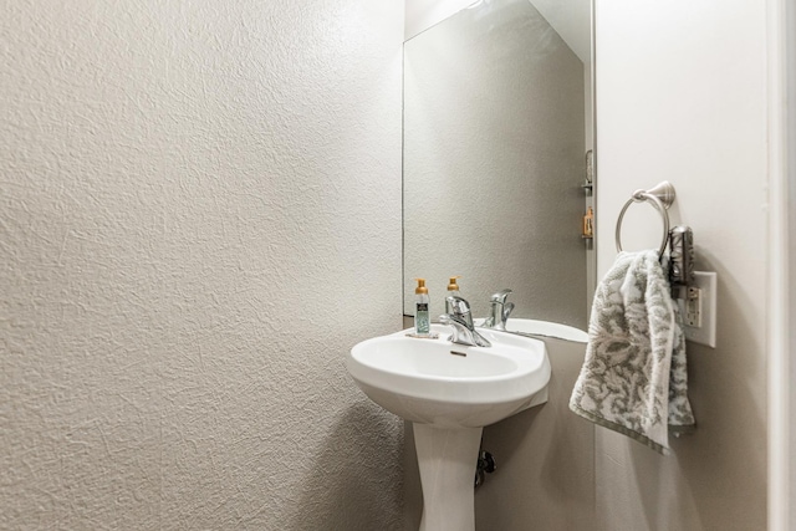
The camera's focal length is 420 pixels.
Question: Which is further into the scene, the soap dispenser bottle at (422, 310) or the chrome towel ring at (658, 203)?
Answer: The soap dispenser bottle.

Question: Next, the distance between the patterned gray towel at (634, 356) and the chrome faucet at (462, 323). Give it in cm. No need to be exact.
Answer: 44 cm.

Question: Depth to the chrome faucet at (462, 323), please. Give it in cm. No need to be exact.
Answer: 112 cm.

Question: I want the one farther from the camera, the spot at pixel (345, 197) or the patterned gray towel at (634, 356).
Answer: The spot at pixel (345, 197).

Question: From the camera, how far is the spot at pixel (554, 148) in cm? No need to be exact.
Answer: 108 cm.

Question: Need depth of the spot at pixel (474, 32) from the camera. Give it in cm. No need to be exact.
Answer: 125 cm.

